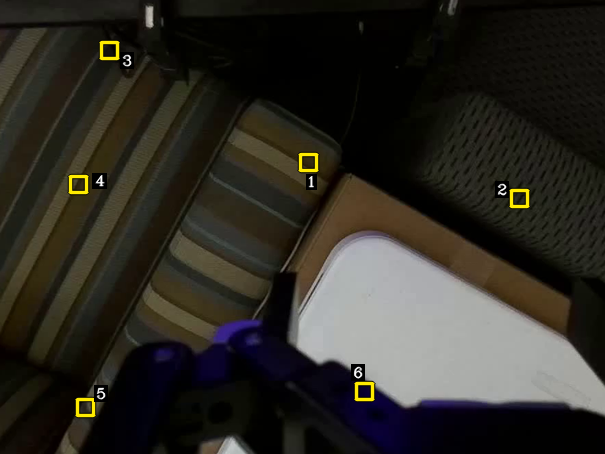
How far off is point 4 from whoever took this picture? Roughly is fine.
76 cm.

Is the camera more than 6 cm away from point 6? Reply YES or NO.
YES.

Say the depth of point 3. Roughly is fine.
74 cm.

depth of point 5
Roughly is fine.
62 cm.

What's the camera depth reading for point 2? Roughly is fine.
59 cm.

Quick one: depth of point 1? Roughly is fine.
59 cm.

